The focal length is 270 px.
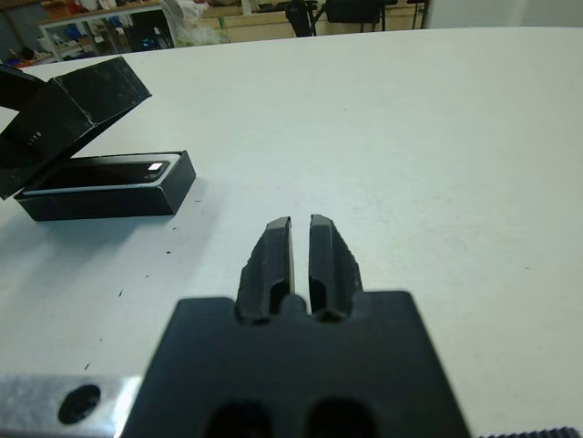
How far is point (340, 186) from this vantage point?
8.55 inches

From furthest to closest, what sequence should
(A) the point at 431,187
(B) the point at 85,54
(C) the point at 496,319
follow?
(B) the point at 85,54 → (A) the point at 431,187 → (C) the point at 496,319

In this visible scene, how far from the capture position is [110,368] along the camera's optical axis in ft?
0.443

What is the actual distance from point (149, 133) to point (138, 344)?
26.6 centimetres

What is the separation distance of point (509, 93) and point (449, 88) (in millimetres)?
66

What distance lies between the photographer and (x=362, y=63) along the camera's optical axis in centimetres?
43.4

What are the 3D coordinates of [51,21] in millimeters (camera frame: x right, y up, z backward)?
(-2271, 1937, -2316)

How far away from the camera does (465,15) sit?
1.805m

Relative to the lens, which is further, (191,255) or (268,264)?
(191,255)

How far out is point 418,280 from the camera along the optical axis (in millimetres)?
152

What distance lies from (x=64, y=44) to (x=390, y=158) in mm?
4623

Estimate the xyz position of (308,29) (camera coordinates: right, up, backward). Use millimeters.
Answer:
(52, 1394, -1835)

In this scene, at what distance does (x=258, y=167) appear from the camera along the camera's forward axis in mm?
247

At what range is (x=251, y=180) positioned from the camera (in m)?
0.235

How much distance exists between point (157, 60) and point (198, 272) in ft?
1.937

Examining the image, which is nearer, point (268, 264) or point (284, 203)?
point (268, 264)

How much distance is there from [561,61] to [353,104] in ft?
1.110

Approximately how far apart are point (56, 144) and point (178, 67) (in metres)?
0.418

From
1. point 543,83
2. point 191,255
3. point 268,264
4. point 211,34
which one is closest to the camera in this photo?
point 268,264

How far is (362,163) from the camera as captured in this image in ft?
0.779

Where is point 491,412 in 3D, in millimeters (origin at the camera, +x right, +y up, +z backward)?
(78, -73, -108)

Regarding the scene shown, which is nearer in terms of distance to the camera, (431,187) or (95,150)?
(431,187)

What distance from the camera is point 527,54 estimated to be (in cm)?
40.7
